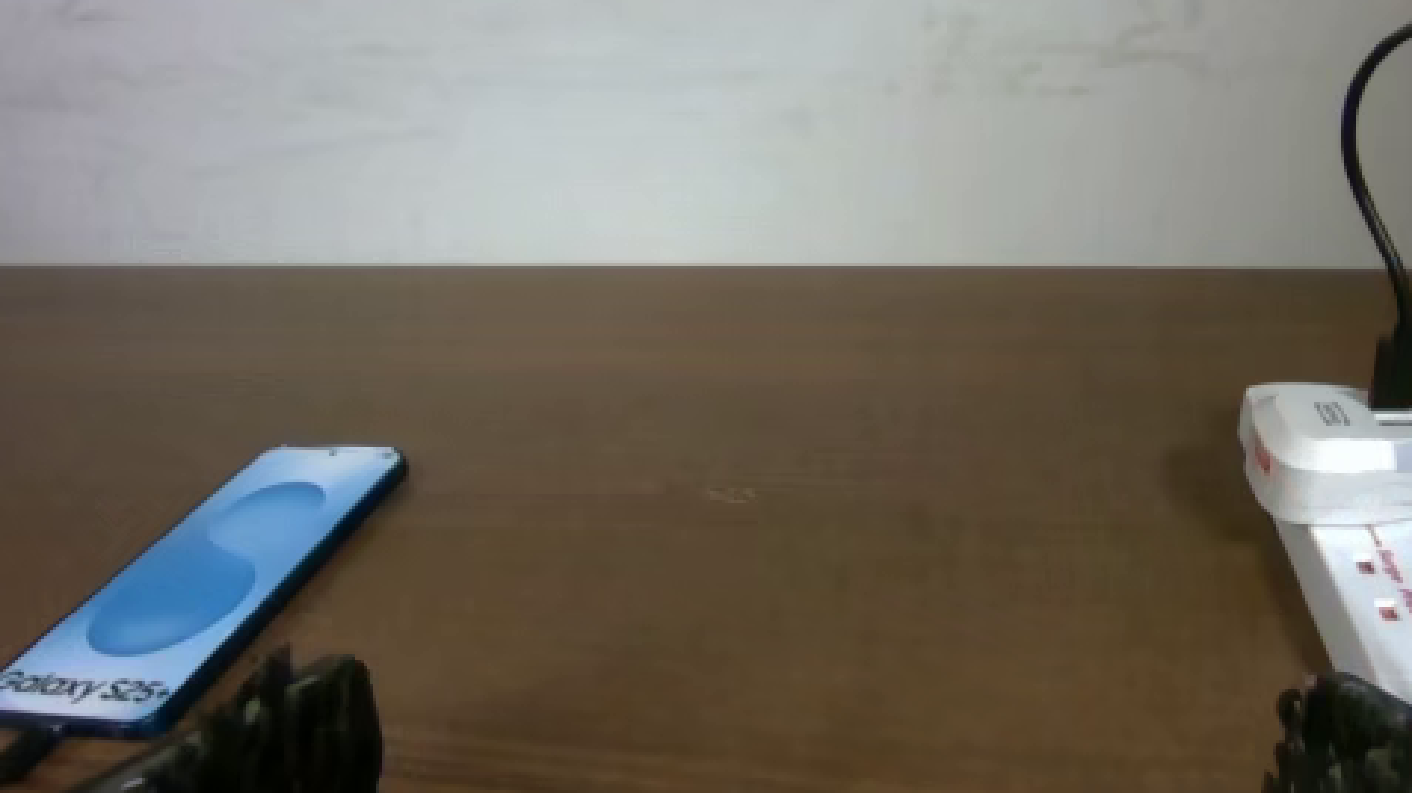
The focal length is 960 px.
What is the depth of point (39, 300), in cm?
63.9
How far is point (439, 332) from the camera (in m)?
0.574
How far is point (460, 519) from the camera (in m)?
0.410
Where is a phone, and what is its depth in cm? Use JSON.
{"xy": [125, 661], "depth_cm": 33.2}
